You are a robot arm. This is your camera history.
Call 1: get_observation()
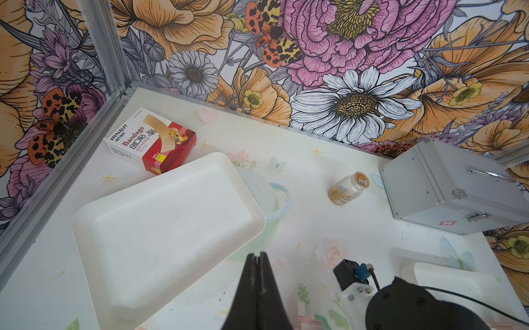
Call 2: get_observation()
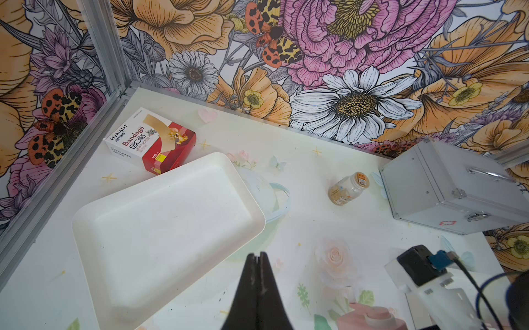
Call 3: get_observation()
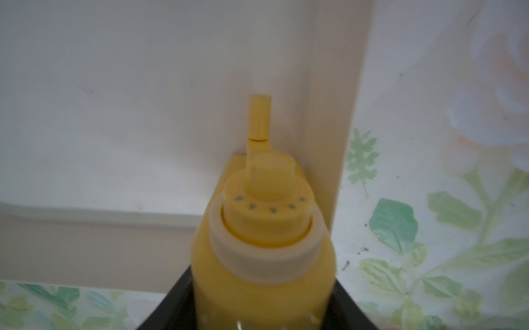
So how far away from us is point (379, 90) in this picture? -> 102 millimetres
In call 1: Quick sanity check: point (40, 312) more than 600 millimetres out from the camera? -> no
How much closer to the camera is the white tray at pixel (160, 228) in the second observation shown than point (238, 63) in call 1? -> 128 millimetres
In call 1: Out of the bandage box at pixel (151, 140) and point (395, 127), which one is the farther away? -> point (395, 127)
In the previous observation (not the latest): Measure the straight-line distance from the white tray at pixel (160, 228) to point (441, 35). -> 656 millimetres
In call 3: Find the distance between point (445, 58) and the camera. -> 94 millimetres
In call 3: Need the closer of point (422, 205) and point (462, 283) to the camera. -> point (422, 205)
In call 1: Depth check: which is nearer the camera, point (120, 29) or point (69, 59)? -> point (69, 59)
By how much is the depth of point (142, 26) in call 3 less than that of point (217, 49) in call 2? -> 347 millimetres
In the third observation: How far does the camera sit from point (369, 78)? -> 100 millimetres
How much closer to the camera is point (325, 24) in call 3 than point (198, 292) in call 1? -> 217 millimetres
